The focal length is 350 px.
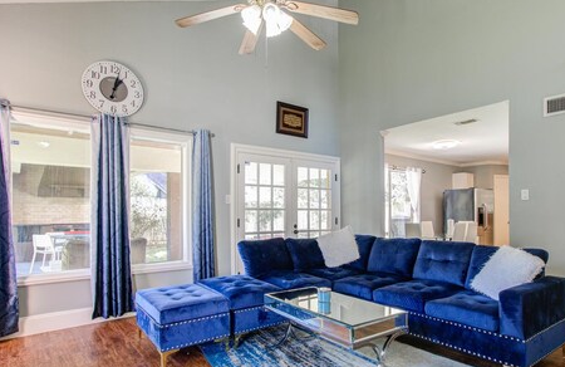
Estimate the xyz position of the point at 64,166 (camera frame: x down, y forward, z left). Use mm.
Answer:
(-161, 4044, 2327)

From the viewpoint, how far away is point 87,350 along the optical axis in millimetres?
3035

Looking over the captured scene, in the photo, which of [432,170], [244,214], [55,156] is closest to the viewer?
[55,156]

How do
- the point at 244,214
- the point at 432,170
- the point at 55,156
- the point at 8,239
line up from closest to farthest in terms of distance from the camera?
the point at 8,239
the point at 55,156
the point at 244,214
the point at 432,170

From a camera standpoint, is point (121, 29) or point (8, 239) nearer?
point (8, 239)

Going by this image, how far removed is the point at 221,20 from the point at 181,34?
597 millimetres

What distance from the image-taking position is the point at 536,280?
240cm

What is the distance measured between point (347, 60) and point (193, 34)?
101 inches

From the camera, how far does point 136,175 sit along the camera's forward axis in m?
4.36

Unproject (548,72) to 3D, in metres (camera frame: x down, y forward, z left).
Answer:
(-1.15, 3.54, -2.77)

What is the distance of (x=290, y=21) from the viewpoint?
2691 millimetres

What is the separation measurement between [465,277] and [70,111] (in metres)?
4.17

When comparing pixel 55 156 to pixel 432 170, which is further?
pixel 432 170

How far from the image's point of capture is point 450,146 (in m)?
6.59

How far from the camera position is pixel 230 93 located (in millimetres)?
4918

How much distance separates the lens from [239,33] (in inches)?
198

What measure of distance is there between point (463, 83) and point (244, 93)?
2850 millimetres

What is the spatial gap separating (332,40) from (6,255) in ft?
17.5

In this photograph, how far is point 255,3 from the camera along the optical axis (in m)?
2.59

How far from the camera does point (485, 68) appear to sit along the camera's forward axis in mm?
4072

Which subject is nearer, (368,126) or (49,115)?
(49,115)

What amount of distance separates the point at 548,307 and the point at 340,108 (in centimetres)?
440

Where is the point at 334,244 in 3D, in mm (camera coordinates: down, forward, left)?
(749, 4188, -648)
